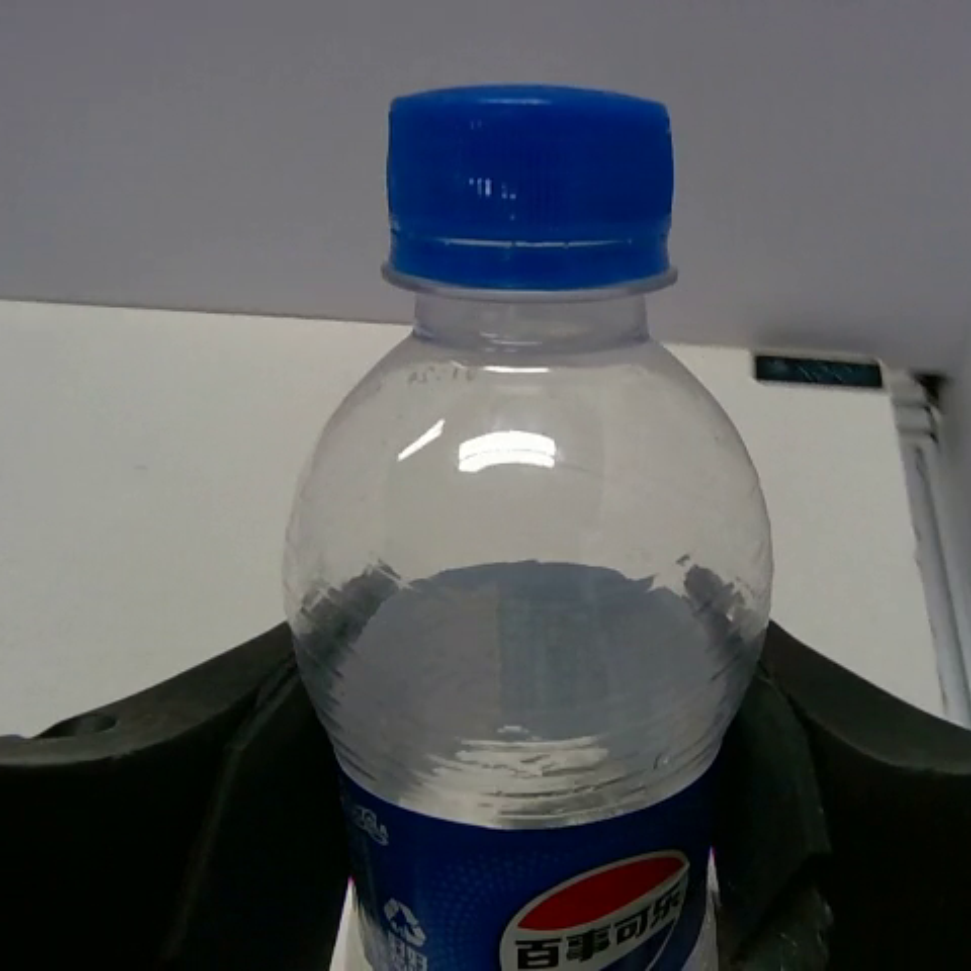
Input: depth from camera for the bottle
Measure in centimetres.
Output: 8 cm.
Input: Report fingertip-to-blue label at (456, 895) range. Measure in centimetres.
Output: 7 cm.
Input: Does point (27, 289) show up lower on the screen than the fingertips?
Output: No.
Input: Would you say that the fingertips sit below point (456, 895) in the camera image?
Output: No.
